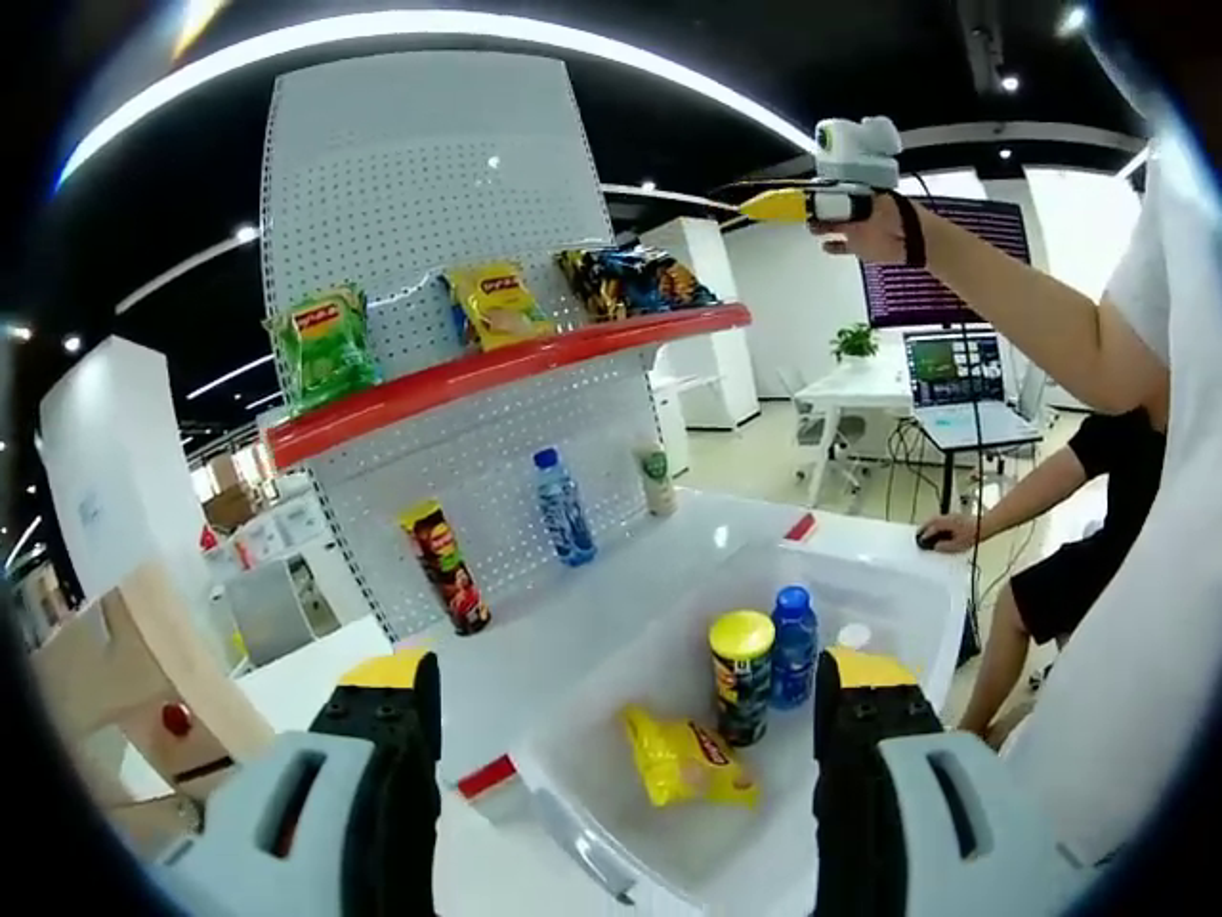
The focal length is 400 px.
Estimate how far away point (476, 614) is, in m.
0.557
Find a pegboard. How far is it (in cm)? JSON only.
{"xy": [464, 453], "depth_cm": 65.3}
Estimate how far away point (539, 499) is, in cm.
67.3
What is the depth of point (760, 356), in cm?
496.6
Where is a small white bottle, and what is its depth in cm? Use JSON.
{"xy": [652, 457], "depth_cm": 77.9}
